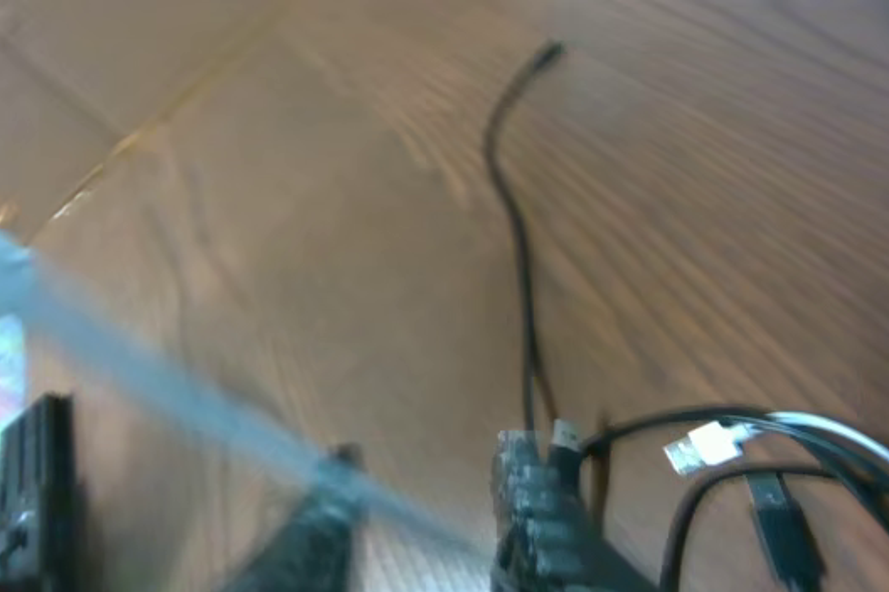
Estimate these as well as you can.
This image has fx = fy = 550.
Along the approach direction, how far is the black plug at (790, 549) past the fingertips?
About 78 mm along the axis.
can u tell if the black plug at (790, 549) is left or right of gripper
Easy: right.
